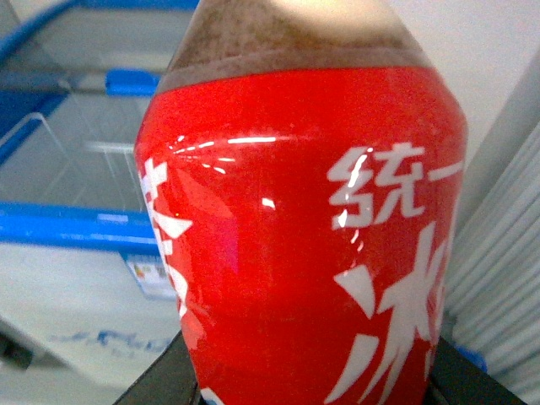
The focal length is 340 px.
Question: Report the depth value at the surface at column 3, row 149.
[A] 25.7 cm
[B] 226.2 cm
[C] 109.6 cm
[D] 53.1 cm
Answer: D

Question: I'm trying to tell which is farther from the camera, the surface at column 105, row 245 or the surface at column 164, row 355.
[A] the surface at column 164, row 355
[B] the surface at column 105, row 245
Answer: B

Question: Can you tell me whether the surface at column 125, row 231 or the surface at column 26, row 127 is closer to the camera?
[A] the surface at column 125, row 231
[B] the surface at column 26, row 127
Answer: A

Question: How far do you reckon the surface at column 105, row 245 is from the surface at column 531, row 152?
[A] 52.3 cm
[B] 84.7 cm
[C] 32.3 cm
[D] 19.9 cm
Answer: B

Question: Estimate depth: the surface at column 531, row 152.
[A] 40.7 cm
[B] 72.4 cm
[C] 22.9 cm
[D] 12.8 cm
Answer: B

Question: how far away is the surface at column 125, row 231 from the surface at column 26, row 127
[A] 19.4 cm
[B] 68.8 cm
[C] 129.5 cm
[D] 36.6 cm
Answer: D

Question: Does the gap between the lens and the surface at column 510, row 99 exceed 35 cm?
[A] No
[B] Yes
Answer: B

